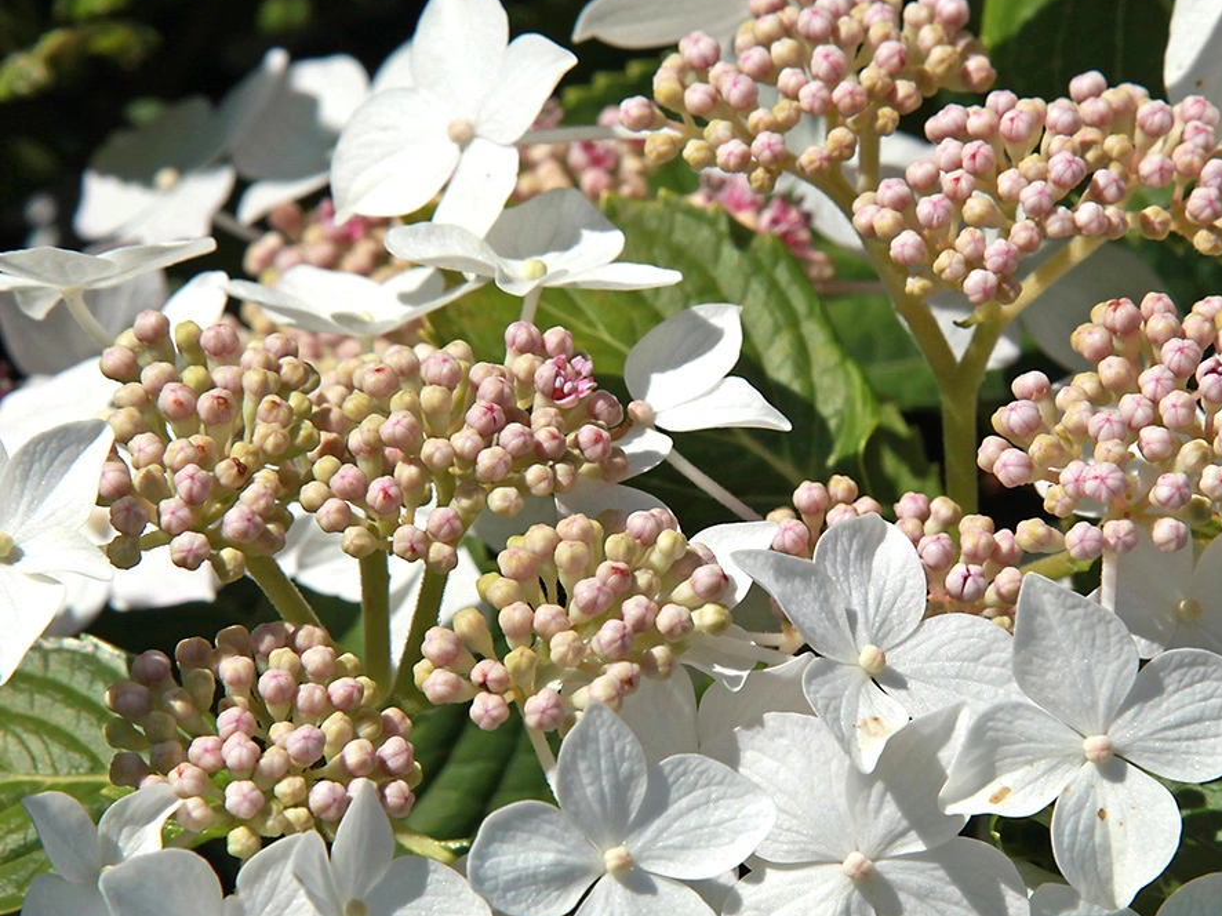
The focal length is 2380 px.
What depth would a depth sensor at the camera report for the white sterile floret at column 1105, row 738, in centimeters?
23.7 cm
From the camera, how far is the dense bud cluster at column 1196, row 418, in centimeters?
24.3 cm
